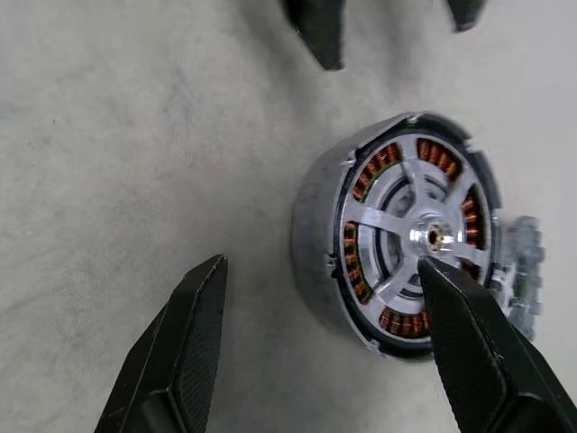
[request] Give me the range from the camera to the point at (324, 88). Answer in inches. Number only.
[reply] 5.3
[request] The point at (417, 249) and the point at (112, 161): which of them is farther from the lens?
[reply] point at (417, 249)
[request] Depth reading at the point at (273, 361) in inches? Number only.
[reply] 4.4
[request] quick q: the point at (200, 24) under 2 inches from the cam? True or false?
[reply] False
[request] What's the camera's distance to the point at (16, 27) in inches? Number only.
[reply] 3.5
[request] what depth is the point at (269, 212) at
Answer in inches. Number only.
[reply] 4.6
